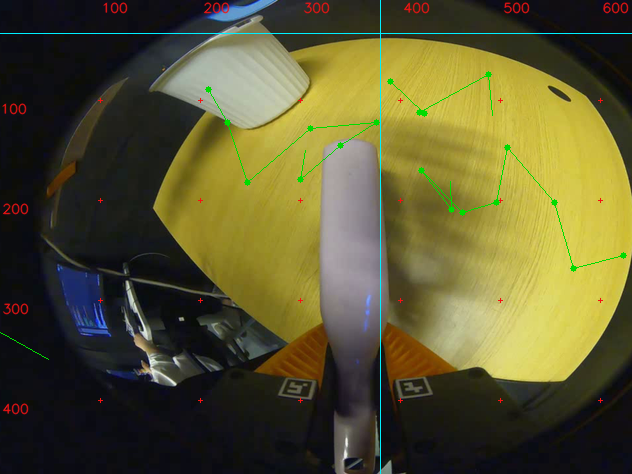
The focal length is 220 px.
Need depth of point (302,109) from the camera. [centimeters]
26.4 cm from the camera.
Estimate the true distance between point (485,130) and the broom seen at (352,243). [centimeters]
My estimate is 22.1 cm.
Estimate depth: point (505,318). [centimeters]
It's 12.3 cm away.
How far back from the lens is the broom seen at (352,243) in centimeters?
Around 9.8 cm.
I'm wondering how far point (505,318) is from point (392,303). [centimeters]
Around 12.1 cm.
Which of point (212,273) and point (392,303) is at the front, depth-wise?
Point (392,303).
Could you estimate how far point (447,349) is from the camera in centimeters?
14.7 cm or so.
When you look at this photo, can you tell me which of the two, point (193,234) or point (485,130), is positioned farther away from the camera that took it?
Point (193,234), I'd say.
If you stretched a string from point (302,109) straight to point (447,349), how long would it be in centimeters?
Just about 39.4 cm.
